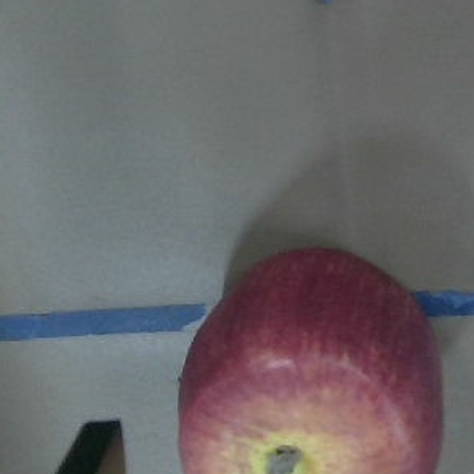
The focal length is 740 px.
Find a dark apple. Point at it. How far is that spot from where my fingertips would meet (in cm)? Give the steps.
Where the fingertips would meet: at (346, 433), depth ≈ 16.0 cm
Dark apple: at (311, 397), depth ≈ 18.1 cm
Ahead = object depth − fingertip depth = 18.1 − 16.0 = 2.1 cm
Right of the fingertips ≈ -0.7 cm
Down from the fingertips ≈ -0.1 cm
Straight-line distance = √(ahead² + right² + down²) = √(2.1² + (-0.7)² + (-0.1)²) = 2.2 cm
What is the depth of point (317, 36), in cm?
21.2
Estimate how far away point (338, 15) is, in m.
0.209
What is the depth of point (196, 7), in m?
0.212
